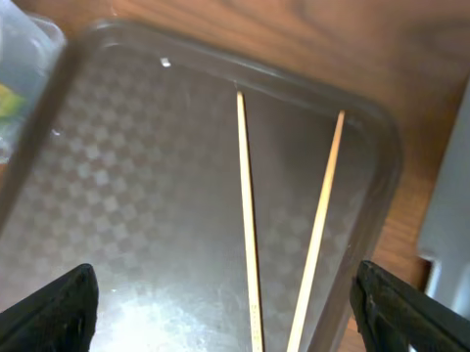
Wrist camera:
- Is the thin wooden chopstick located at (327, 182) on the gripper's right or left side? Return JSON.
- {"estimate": "right"}
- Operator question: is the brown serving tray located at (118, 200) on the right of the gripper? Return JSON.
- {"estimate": false}
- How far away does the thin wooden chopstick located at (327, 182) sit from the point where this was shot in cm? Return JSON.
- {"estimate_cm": 25.1}
